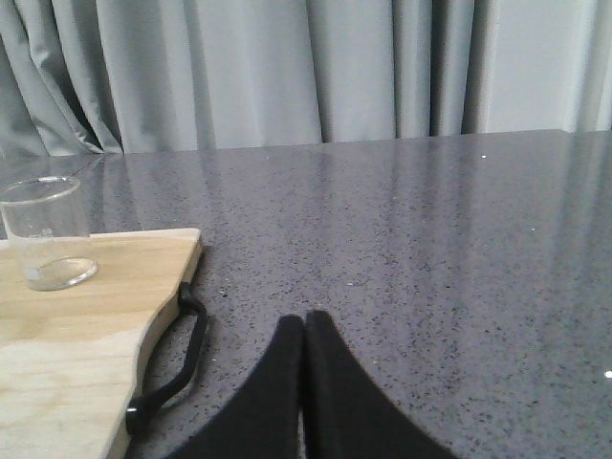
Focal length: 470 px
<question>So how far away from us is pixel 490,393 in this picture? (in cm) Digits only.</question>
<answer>22.4</answer>
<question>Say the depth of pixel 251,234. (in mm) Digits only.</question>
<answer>403</answer>
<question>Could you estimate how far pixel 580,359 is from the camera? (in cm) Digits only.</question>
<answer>24.2</answer>
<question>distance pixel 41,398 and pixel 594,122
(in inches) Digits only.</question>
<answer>29.4</answer>
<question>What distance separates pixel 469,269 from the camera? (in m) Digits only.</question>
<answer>0.330</answer>
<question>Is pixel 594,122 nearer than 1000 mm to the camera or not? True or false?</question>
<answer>True.</answer>
